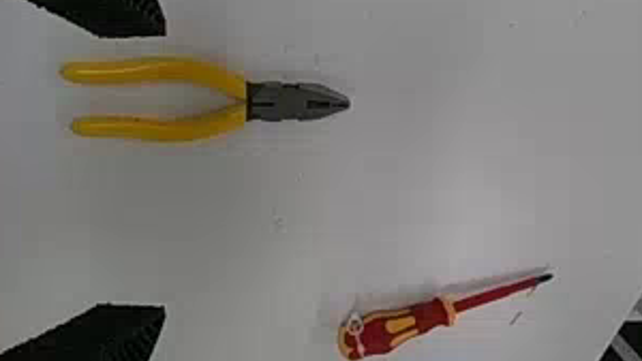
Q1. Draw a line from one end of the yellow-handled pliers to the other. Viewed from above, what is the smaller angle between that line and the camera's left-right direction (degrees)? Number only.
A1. 4

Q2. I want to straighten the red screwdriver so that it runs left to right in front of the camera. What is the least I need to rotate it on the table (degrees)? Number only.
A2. 5

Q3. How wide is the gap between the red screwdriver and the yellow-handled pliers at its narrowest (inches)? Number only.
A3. 7

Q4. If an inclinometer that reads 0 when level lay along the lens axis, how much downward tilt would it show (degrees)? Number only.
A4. 58

